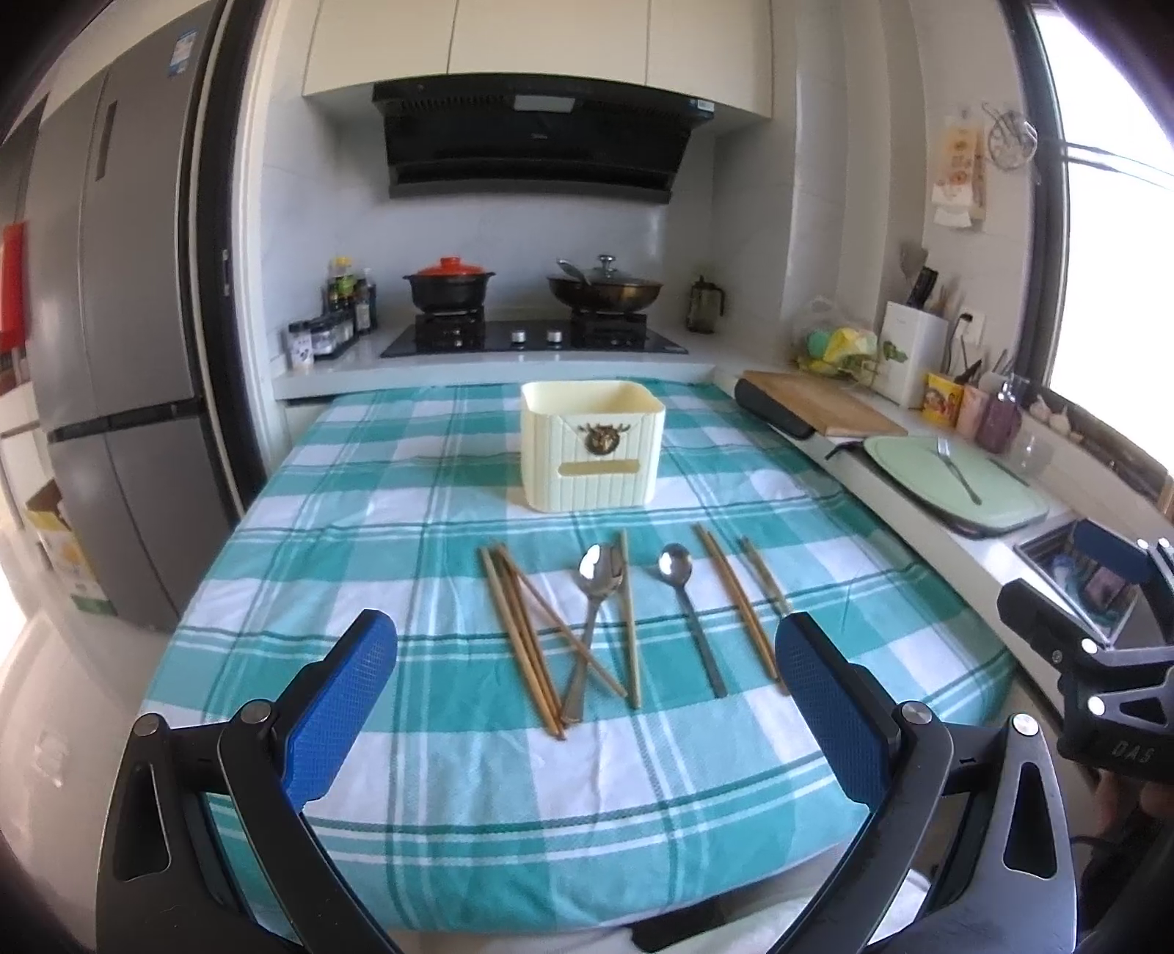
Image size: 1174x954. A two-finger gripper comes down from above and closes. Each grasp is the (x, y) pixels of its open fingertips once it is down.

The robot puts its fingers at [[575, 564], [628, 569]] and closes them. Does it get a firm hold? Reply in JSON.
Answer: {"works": true}

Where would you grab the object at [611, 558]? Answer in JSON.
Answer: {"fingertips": [[573, 564], [630, 577]]}

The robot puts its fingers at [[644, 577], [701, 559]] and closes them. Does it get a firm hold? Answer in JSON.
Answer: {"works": true}

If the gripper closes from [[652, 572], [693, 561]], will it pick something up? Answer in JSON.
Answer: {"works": true}

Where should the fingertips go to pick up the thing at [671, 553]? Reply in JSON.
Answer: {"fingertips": [[648, 561], [701, 572]]}

